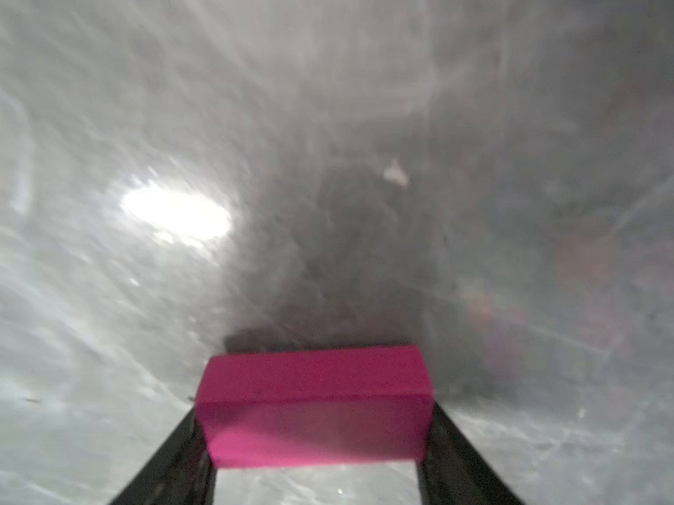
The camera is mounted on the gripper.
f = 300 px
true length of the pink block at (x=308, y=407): 6 centimetres.
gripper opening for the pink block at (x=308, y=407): 3 centimetres.
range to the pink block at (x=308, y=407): 7 centimetres.
